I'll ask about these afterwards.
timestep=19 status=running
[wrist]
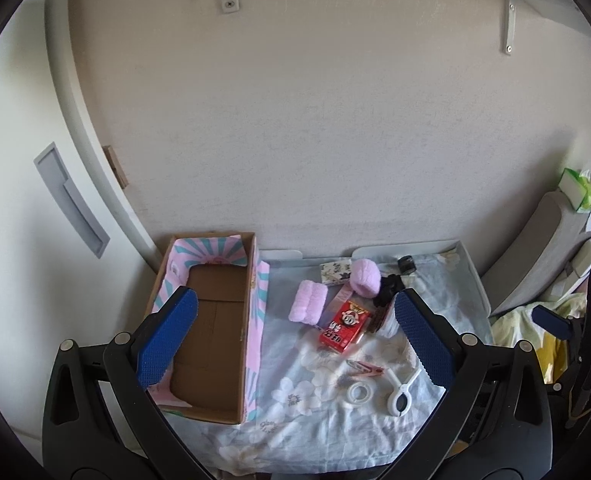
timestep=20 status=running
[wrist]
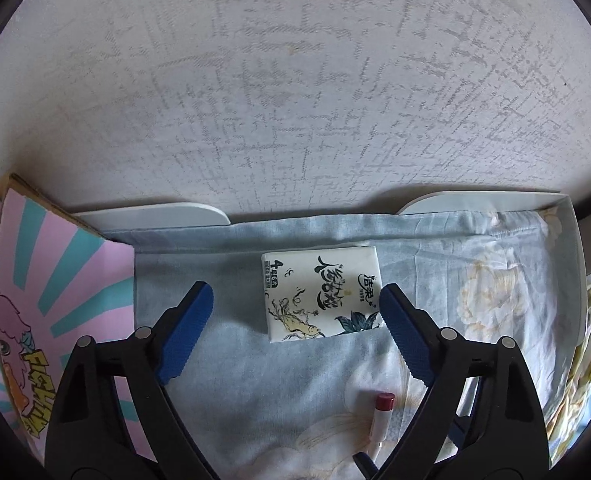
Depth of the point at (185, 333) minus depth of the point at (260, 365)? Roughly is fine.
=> -0.05 m
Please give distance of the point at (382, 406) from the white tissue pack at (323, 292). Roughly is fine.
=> 0.09 m
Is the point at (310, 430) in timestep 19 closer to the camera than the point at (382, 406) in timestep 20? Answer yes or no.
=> No
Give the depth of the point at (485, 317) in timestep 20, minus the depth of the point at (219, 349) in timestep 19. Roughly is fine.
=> -0.26 m
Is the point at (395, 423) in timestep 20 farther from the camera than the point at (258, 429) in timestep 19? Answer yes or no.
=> No
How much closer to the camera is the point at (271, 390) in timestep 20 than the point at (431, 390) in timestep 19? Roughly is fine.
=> 0.18 m
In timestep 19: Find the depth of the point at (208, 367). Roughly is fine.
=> 0.38 m
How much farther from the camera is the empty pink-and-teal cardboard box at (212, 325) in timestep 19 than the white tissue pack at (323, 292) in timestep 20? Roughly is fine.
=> 0.32 m
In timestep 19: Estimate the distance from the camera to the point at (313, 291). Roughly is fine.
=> 0.46 m
